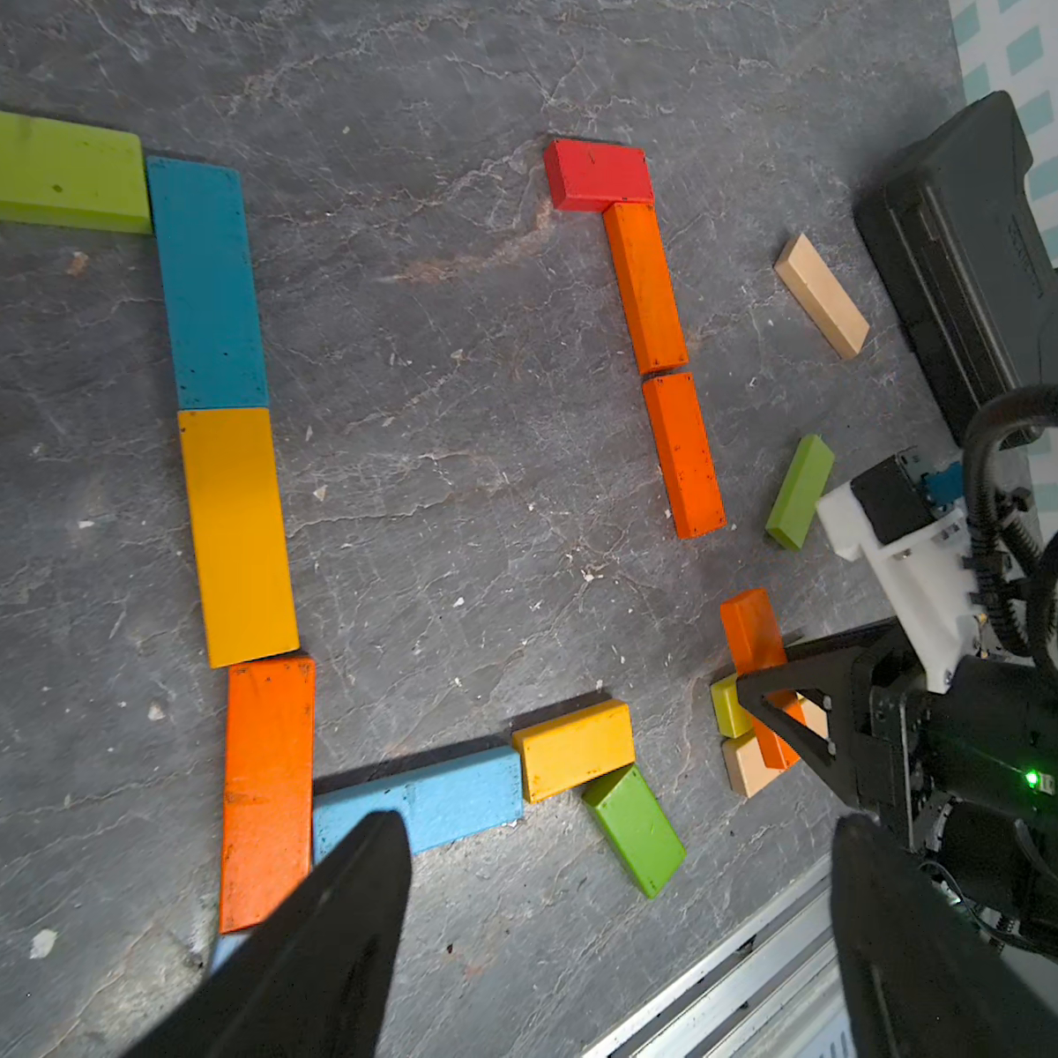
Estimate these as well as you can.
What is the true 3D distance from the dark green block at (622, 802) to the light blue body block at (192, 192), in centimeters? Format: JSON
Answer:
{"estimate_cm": 31.0}
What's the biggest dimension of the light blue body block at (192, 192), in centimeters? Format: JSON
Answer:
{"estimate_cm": 9.0}
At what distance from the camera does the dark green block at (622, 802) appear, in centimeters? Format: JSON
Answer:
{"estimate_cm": 29.9}
